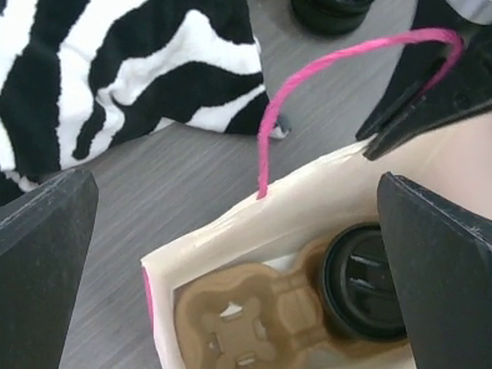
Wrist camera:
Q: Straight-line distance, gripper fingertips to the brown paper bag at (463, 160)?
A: 0.177m
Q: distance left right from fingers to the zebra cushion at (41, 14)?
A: 0.161m to the left
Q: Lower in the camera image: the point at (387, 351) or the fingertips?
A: the point at (387, 351)
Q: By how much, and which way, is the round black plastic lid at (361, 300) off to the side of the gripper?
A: 0.087m to the right
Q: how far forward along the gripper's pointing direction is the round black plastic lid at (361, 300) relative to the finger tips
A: 0.047m
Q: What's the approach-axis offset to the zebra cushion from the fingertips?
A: 0.240m
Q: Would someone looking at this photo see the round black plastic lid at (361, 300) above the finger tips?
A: no
